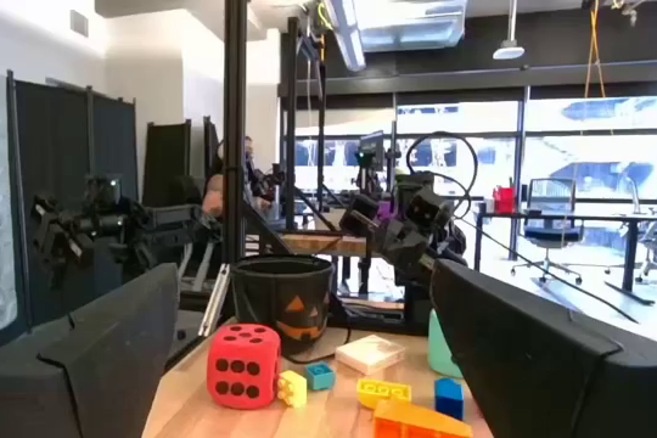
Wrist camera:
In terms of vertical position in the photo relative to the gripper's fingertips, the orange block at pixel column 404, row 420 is further down.
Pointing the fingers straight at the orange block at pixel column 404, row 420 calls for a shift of 12.1 cm to the right and 28.7 cm down.
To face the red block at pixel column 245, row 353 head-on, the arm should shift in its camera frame down.
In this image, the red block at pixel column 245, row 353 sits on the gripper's left.
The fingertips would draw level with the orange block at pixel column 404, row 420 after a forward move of 21.3 cm.
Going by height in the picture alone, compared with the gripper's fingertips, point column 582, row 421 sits lower.
